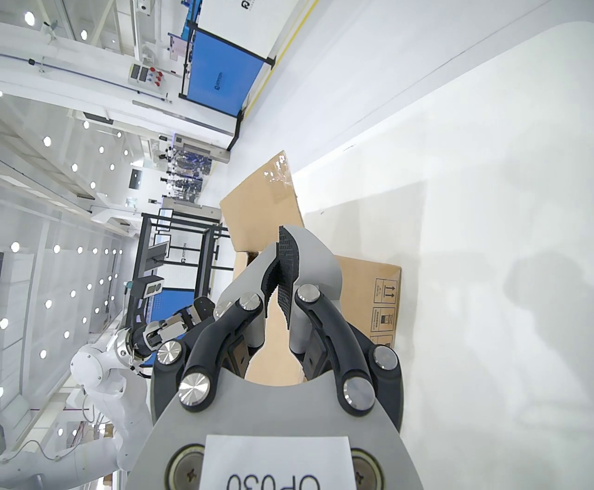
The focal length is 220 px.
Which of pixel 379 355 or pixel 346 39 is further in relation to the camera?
pixel 346 39

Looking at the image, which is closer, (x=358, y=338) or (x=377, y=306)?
(x=358, y=338)

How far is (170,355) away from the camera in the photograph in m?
0.070

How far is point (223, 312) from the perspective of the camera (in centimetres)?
8.4

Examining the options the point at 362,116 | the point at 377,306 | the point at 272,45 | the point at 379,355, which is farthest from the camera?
the point at 272,45

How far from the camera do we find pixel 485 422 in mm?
201

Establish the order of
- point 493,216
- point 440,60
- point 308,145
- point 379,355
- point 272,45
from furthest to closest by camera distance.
point 272,45
point 308,145
point 440,60
point 493,216
point 379,355

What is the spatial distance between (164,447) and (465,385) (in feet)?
1.008

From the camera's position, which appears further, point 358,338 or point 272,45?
point 272,45

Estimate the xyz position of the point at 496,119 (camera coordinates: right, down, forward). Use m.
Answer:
(0.241, -0.138, 0.230)

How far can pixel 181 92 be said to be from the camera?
337.4cm

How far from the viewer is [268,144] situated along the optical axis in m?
2.713

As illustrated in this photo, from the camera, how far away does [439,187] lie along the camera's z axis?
0.284m

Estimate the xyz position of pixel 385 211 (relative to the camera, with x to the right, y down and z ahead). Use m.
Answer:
(0.161, -0.046, 0.357)

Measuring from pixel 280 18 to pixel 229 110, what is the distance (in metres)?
1.718

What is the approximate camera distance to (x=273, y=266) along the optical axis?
0.110 m

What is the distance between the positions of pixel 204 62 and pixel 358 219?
139.81 inches

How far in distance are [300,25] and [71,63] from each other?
2.908 meters

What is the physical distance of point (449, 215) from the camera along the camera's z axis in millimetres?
269

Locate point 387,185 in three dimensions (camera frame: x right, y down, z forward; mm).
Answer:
(167, -89, 361)

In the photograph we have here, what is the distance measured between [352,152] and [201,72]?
11.711 feet

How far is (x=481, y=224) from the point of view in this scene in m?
0.236

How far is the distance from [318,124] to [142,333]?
1792 millimetres
